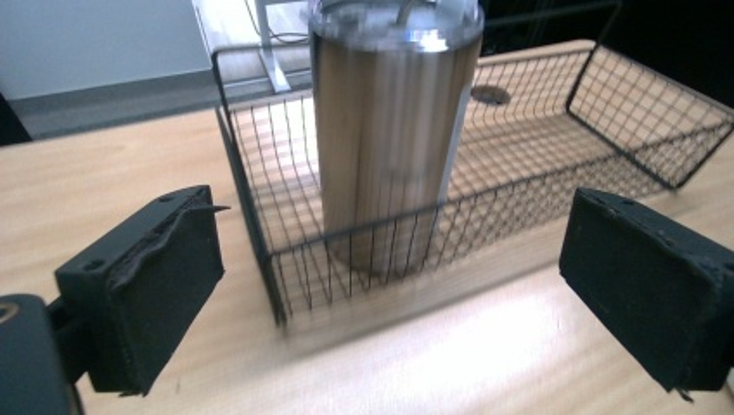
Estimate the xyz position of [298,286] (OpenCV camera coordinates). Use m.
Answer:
(-0.048, 0.055, 0.265)

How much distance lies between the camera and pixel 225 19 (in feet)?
7.16

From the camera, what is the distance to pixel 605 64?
0.51 m

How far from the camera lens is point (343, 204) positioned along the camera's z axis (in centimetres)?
22.6

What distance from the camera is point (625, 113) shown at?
428 mm

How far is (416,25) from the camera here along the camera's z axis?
17.8 centimetres

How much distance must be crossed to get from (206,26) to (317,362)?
2.36m

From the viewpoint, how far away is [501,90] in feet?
1.50

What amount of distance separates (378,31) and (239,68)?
182.2 centimetres

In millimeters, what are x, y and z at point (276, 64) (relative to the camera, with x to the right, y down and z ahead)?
(-423, -666, 1742)

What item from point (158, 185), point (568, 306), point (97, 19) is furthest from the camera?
point (97, 19)

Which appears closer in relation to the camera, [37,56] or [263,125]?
[263,125]

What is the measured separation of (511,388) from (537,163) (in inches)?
8.67

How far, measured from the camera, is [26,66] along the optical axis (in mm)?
1373

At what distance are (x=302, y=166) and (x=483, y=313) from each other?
20.3cm

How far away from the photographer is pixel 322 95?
0.619 ft

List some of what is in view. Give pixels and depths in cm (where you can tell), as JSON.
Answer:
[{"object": "tall brushed-metal tumbler", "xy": [393, 130], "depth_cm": 18.3}, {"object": "black wire basket", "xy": [485, 208]}]

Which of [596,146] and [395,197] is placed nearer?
[395,197]
